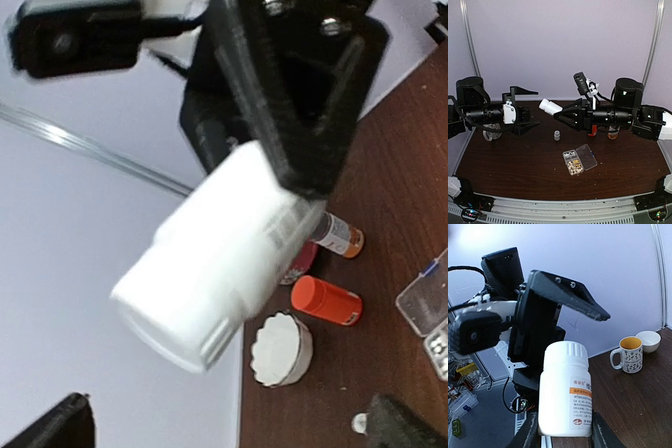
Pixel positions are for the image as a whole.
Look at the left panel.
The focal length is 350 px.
The white pill bottle at [218, 257] appears at a camera distance of 7.8 centimetres.
The camera's distance to the white fluted cap at [281, 348] comes out to 61.7 centimetres.
From the viewpoint of this photo, the orange-capped bottle at [326, 299] is 48.1 centimetres away.
The point at [216, 369] is farther from the camera than the point at [359, 94] by 64.2 centimetres.
The picture puts the point at [24, 118] at a depth of 80.7 centimetres.
The distance between the lens and the point at [422, 310] is 39.4 centimetres.
